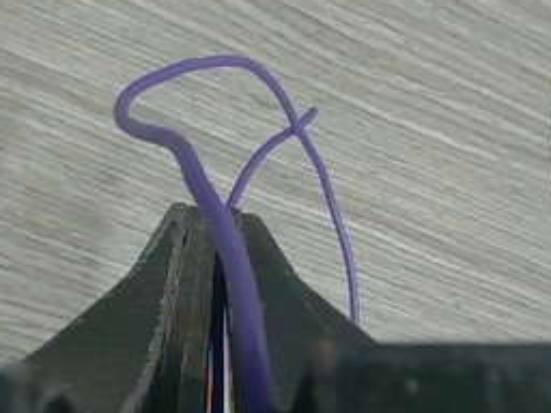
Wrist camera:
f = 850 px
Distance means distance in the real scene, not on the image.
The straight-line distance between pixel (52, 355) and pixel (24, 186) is 14 cm.
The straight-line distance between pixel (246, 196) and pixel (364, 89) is 5 cm.
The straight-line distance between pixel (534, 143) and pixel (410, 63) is 5 cm.
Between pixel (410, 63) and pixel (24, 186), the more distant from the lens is pixel (410, 63).
